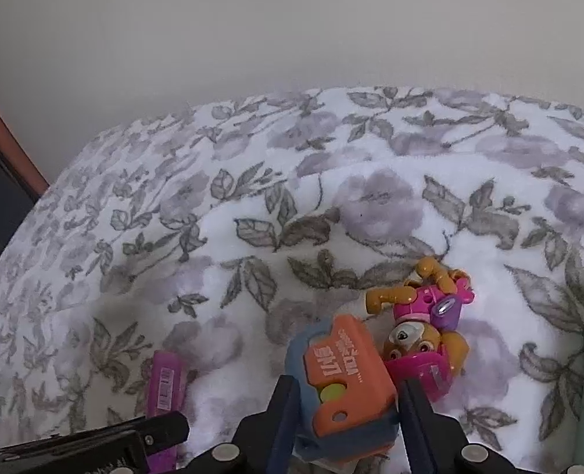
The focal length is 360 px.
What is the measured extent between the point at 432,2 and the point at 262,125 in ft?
0.753

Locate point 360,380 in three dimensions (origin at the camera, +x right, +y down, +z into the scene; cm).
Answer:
(2.4, 5.1, 11.9)

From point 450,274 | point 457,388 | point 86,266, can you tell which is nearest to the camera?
point 457,388

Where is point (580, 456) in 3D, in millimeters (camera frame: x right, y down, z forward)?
(125, 94, 96)

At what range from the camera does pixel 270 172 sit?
1.079 ft

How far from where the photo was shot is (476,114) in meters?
0.287

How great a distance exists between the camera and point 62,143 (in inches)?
34.05

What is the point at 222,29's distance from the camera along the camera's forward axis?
430mm

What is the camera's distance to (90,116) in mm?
712

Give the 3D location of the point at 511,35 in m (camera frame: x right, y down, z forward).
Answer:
(0.202, -0.213, 0.266)

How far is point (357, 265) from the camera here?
223 mm

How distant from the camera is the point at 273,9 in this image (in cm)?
37.8

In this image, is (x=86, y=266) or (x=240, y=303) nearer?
(x=240, y=303)

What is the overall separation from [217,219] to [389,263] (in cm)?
15.8

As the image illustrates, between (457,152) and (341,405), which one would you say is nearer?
(341,405)

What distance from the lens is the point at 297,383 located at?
11.6 centimetres

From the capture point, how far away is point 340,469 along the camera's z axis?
0.143m

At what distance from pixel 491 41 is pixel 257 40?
283 mm

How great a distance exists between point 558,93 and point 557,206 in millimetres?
176

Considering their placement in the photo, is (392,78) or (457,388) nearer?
(457,388)

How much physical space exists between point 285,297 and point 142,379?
0.123 meters

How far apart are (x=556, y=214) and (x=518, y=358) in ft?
0.359

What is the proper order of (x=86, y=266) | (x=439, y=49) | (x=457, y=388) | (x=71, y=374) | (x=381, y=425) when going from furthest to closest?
(x=86, y=266)
(x=439, y=49)
(x=71, y=374)
(x=457, y=388)
(x=381, y=425)
